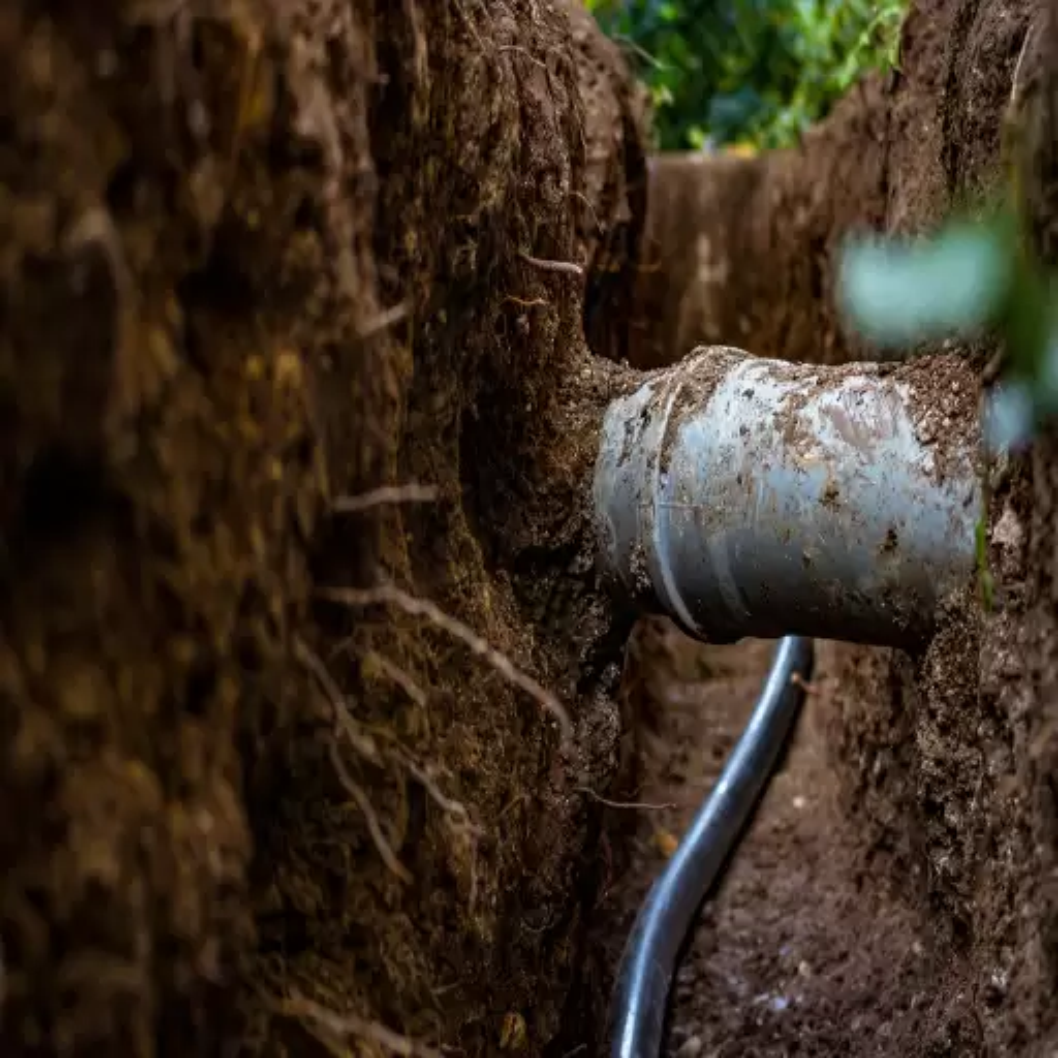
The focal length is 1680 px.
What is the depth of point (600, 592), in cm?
68.2
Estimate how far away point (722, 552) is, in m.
0.63
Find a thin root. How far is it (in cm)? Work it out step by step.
Pixel: (461, 635)
Endpoints: (321, 589), (571, 722)
Apparent size = sqrt((571 - 321)^2 + (722 - 589)^2) = 283 px
Real size: about 8.5 cm
Distance from the camera = focal length * real size / apparent size = 1680 * 8.5 / 283 = 50.5 cm
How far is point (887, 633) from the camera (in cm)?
60.4
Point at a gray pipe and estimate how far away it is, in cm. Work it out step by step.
Pixel: (788, 496)
Endpoints: (594, 488), (978, 509)
Apparent size = sqrt((978 - 594)^2 + (509 - 488)^2) = 385 px
Real size: about 14.1 cm
Distance from the camera = focal length * real size / apparent size = 1680 * 14.1 / 385 = 61.5 cm
